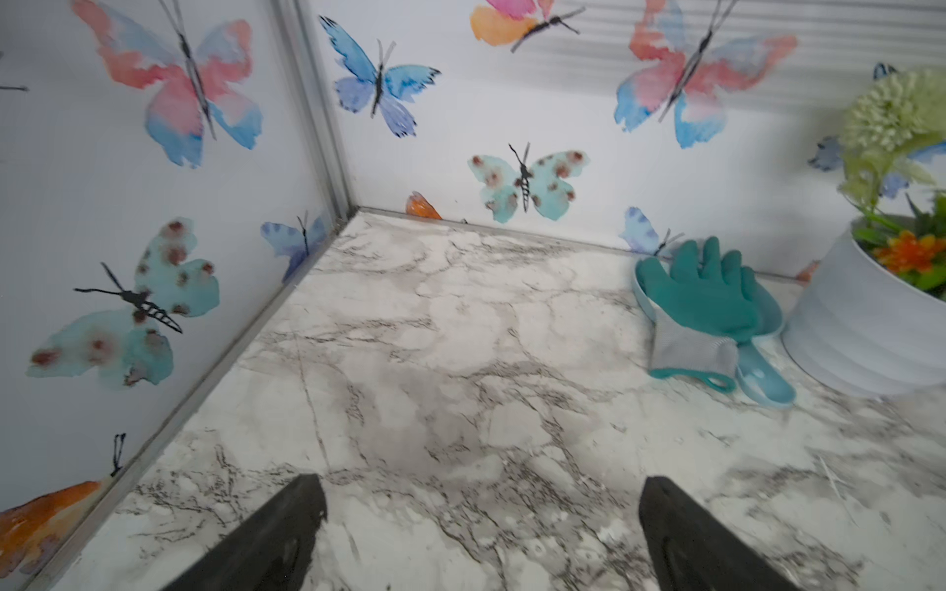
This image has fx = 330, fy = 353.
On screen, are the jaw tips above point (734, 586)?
yes
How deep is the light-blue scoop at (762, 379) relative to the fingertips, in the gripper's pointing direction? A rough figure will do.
15 centimeters
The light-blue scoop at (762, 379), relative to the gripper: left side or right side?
right
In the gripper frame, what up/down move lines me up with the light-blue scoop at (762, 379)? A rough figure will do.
9 centimeters down
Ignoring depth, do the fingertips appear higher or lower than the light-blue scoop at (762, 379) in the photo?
lower
